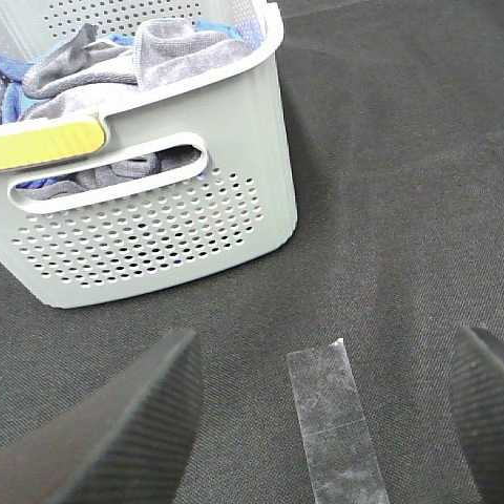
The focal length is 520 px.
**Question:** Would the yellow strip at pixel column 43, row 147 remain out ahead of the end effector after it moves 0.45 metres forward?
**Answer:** no

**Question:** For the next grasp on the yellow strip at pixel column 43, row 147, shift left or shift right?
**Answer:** left

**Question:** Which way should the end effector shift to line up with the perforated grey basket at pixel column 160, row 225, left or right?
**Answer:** left

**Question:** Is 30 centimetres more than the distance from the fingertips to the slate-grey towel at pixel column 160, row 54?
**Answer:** no

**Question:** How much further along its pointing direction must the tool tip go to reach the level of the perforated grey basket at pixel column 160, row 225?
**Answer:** 10.0 inches

